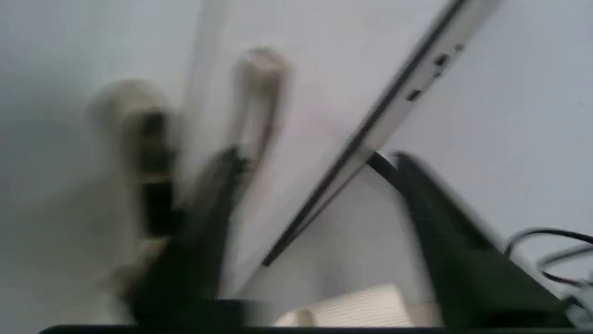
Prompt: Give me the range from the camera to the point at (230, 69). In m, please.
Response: 0.148 metres

